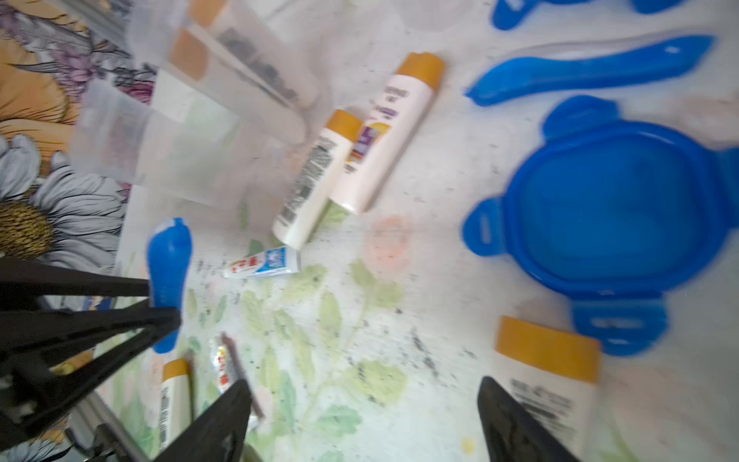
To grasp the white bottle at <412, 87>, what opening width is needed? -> Best guess: 3.5 centimeters.
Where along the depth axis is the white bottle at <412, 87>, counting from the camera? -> It's roughly 18.7 centimeters from the lens.
